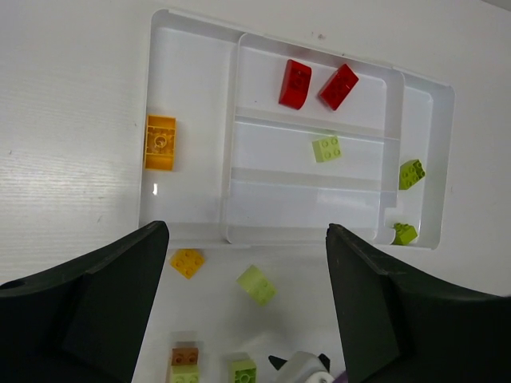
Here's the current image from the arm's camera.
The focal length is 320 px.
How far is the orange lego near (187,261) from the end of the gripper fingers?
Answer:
about 25.6 cm
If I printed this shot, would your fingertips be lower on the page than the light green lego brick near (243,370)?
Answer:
no
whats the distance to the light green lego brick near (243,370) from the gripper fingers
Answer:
about 34.6 cm
